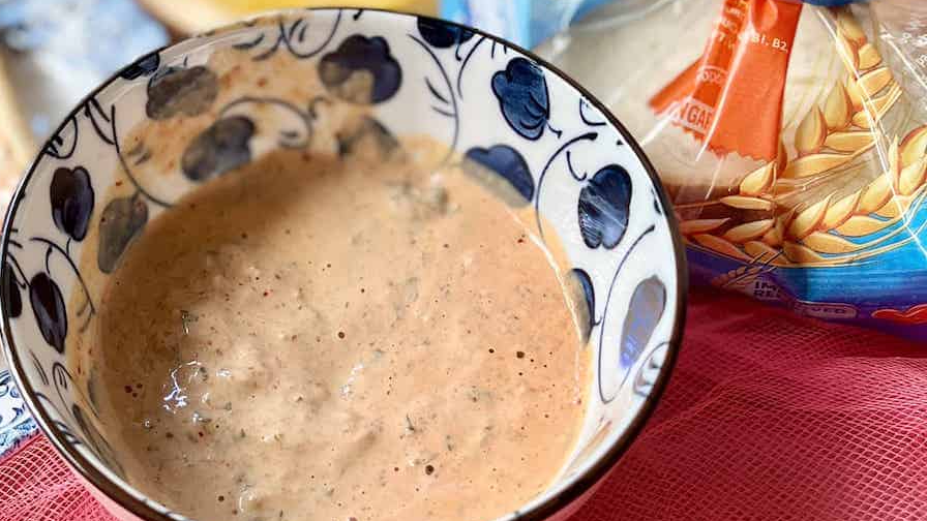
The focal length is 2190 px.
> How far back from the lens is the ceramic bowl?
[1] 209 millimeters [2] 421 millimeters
2
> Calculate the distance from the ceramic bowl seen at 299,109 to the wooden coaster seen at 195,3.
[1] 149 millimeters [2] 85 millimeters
2
